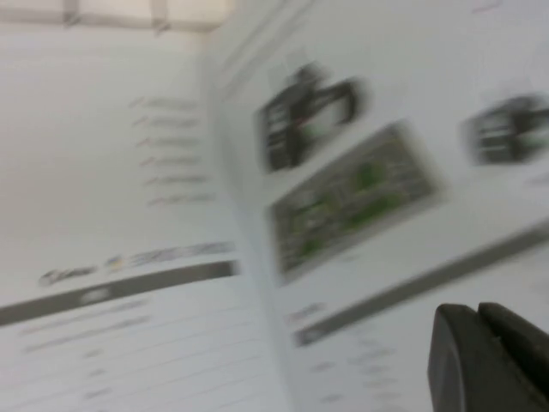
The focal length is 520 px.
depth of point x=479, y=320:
10.1 centimeters
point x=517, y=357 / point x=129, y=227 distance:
21.5 centimeters
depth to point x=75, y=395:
22.6 centimeters
